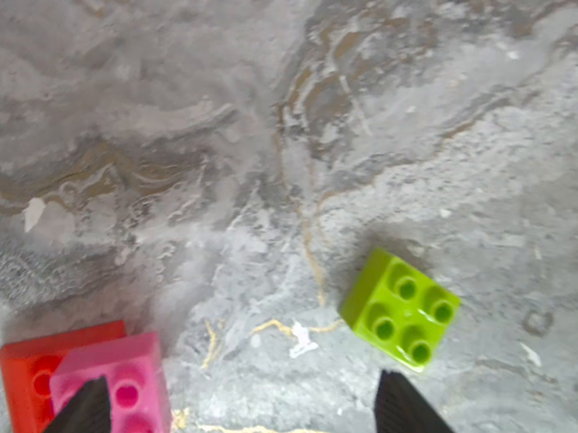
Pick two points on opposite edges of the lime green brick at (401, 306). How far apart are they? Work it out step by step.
Actual size ~ 3.0 cm
Opposite edges: (376, 346), (422, 274)
Size in the image = sqrt((422 - 376)**2 + (346 - 274)**2) = 85 px
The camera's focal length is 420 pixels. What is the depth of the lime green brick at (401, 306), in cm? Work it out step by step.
Depth = focal length * actual size / size in the image = 420 * 3.0 / 85 = 14.8 cm
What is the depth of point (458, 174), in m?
0.18
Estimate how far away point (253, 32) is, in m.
0.17
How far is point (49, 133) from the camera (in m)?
0.16
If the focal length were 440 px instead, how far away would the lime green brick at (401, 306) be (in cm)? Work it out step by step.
Depth = focal length * actual size / size in the image = 440 * 3.0 / 85 = 15.5 cm
